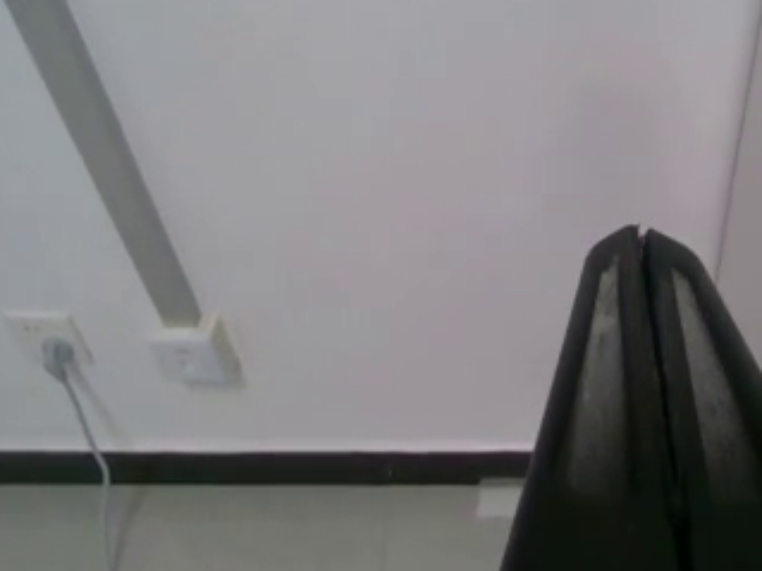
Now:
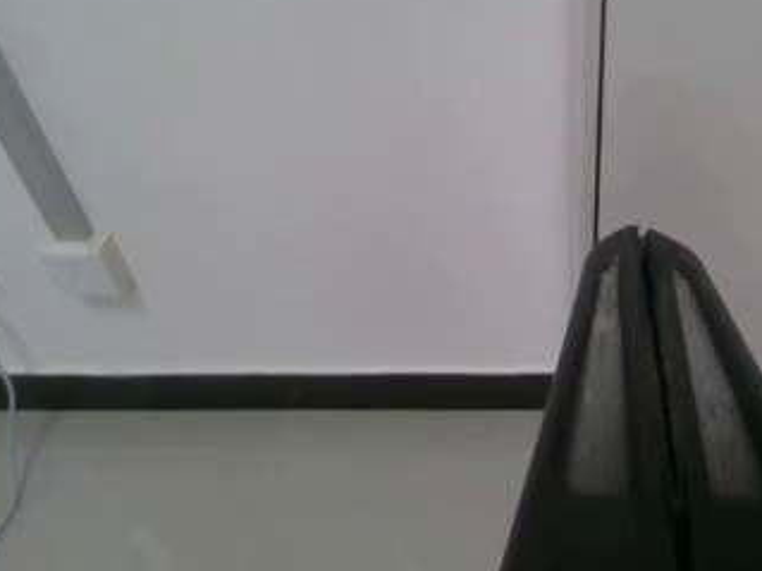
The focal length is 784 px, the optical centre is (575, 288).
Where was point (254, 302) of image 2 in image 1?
[364, 383]
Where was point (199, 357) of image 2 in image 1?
[300, 435]
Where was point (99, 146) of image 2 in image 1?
[219, 234]
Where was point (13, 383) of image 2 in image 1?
[105, 460]
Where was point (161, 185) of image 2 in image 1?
[280, 271]
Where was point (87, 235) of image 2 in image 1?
[195, 320]
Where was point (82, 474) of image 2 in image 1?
[178, 557]
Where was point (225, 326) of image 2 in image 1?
[331, 406]
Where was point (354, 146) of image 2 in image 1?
[491, 235]
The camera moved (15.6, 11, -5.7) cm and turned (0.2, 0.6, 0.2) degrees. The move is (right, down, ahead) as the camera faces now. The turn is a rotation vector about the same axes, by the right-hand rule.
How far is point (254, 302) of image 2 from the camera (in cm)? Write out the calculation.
Same point in image 1: (364, 383)
Lens distortion: small
Without the rotation = (364, 383) rotated by (-0.2, -0.6, -0.2) degrees = (355, 387)
Shift in x = 355 − 254 = 101 px
Pixels from centre = 355 − 575 = -220 px
Depth = (focal length × move right − pixels from centre × move ahead) ÷ shift = (784 × 15.6 − (-220) × (-5.7)) ÷ 101 = (12230.4 − 1254) ÷ 101 = 10976.4 ÷ 101 = 108.7 cm
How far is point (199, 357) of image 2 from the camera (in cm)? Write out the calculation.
Same point in image 1: (300, 435)
Lens distortion: small
Without the rotation = (300, 435) rotated by (-0.2, -0.6, -0.2) degrees = (291, 439)
Shift in x = 291 − 199 = 92 px
Pixels from centre = 291 − 575 = -284 px
Depth = (focal length × move right − pixels from centre × move ahead) ÷ shift = (784 × 15.6 − (-284) × (-5.7)) ÷ 92 = (12230.4 − 1618.8) ÷ 92 = 10611.6 ÷ 92 = 115.3 cm
